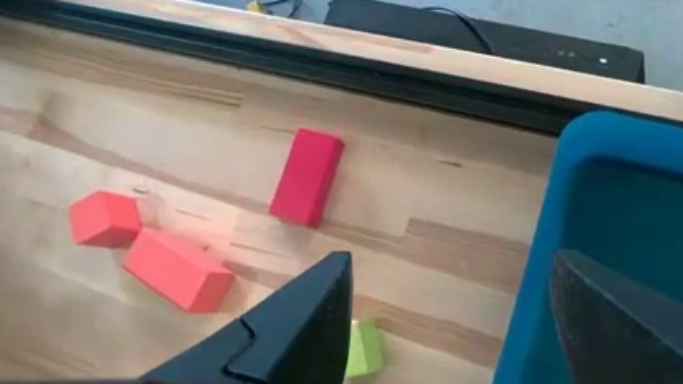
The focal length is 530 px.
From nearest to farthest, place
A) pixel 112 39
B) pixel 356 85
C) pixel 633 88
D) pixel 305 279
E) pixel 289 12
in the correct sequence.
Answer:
pixel 305 279 → pixel 633 88 → pixel 356 85 → pixel 112 39 → pixel 289 12

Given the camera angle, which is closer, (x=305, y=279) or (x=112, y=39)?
(x=305, y=279)

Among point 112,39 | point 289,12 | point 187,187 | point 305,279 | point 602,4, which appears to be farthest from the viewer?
point 289,12

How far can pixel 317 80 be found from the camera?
1.221 ft

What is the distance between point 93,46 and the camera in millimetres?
456

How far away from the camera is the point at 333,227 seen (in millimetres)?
347

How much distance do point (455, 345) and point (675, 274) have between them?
0.13 meters

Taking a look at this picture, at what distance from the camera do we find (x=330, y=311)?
86 millimetres

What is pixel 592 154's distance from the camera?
0.928 feet

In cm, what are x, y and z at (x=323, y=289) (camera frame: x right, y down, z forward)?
(-0.3, 1.6, 8.7)

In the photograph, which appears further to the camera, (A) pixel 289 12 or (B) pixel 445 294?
(A) pixel 289 12

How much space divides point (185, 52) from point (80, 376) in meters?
0.25

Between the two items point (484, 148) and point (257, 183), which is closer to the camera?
point (484, 148)

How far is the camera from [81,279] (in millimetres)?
410

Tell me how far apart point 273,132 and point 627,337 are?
0.33 meters

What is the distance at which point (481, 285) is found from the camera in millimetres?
306

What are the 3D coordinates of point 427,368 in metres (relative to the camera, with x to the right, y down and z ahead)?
(0.051, 0.105, 0.309)

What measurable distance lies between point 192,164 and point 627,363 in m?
0.36

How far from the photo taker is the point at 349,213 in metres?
0.35

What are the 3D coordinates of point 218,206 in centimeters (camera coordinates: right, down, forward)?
(-8.5, 1.0, 38.2)

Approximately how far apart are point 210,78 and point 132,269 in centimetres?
14.9

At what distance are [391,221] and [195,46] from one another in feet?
0.68

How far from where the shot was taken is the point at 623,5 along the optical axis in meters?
1.14
